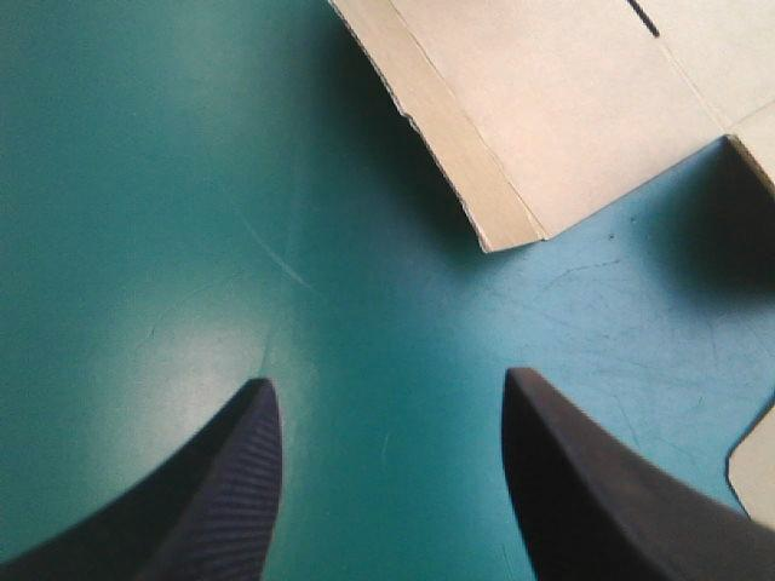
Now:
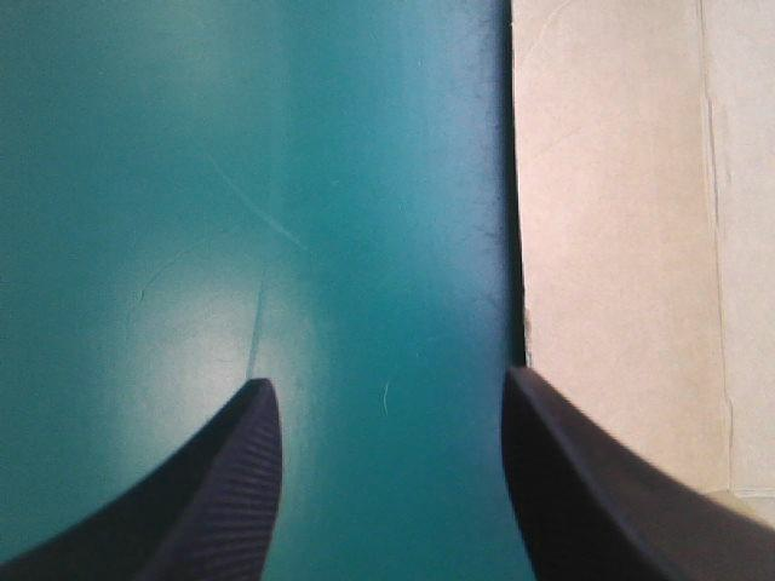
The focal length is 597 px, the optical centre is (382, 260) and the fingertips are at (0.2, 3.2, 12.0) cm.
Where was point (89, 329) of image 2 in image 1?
[94, 362]
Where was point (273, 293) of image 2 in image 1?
[281, 337]
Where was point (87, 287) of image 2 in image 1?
[97, 319]
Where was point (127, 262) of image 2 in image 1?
[139, 298]
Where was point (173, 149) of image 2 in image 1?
[194, 190]
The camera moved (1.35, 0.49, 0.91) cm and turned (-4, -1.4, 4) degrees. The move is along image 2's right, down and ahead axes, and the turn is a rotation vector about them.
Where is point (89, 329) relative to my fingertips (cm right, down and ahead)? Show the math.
In image 1: (94, 362)
Lens distortion: small
Corrected for the turn = (94, 362) rotated by (4, 1.4, -4) degrees = (121, 338)
Shift in x = 121 - 89 = 32 px
Pixels from centre = 121 - 382 = -261 px
Depth = (focal length * move right - pixels from centre * move ahead) / shift = (597 * 1.35 - (-261) * 0.91) / 32 = (805.95 - (-237.51)) / 32 = 1043.46 / 32 = 32.6 cm
Right of the camera: about -15.8 cm
Down from the camera: about 3.7 cm
Offset = (right, down, depth) - fingertips = (-15.8, 3.7, 32.6) - (0.2, 3.2, 12.0) = (-16.0, 0.5, 20.6) cm
Between the fingers? no
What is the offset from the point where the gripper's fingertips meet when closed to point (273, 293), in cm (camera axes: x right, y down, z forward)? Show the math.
In image 1: (281, 337)
Lens distortion: small
Corrected for the turn = (281, 337) rotated by (4, 1.4, -4) degrees = (301, 301)
Shift in x = 301 - 273 = 28 px
Pixels from centre = 301 - 382 = -81 px
Depth = (focal length * move right - pixels from centre * move ahead) / shift = (597 * 1.35 - (-81) * 0.91) / 28 = (805.95 - (-73.71)) / 28 = 879.66 / 28 = 31.4 cm
Right of the camera = (x - centre x) * depth / focal length = (273 - 382) * 31.4 / 597 = -5.7 cm
Down from the camera = (y - centre y) * depth / focal length = (293 - 260) * 31.4 / 597 = 1.7 cm
Offset = (right, down, depth) - fingertips = (-5.7, 1.7, 31.4) - (0.2, 3.2, 12.0) = (-5.9, -1.5, 19.4) cm
Between the fingers? no
